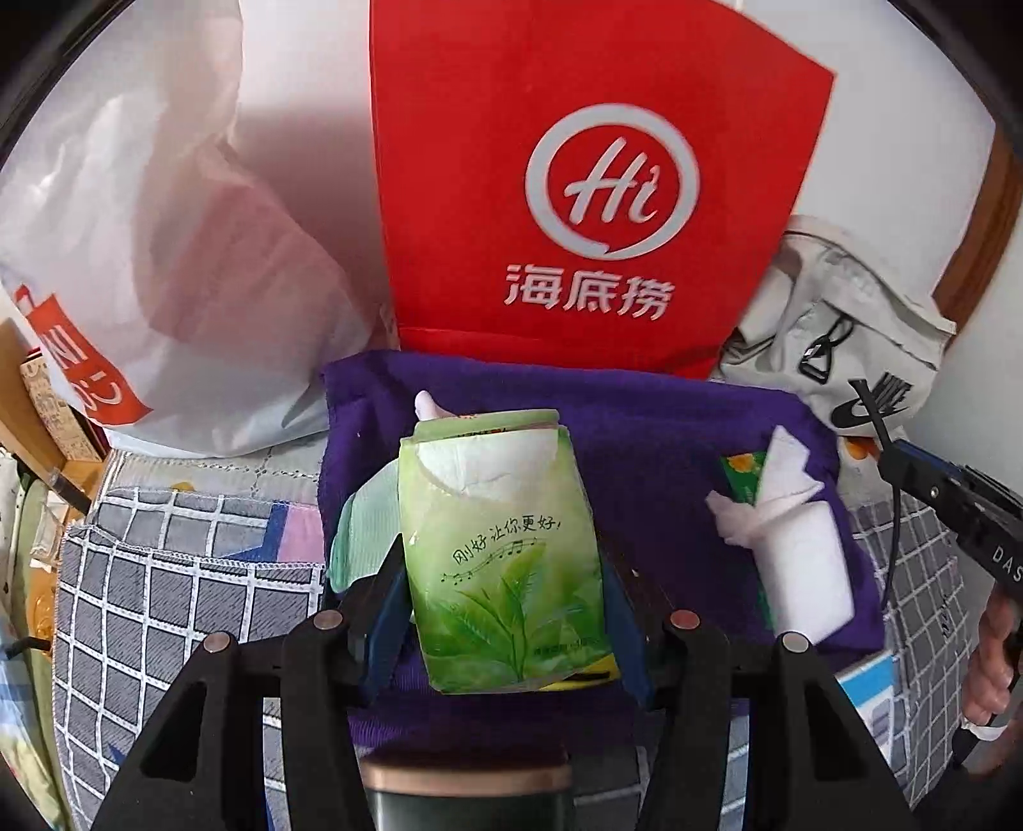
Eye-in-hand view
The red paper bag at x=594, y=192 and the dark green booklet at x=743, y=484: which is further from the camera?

The dark green booklet, I'd say.

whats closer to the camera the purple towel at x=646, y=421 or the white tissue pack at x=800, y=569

It's the white tissue pack.

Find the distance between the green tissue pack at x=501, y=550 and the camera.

It's about 10.3 cm away.

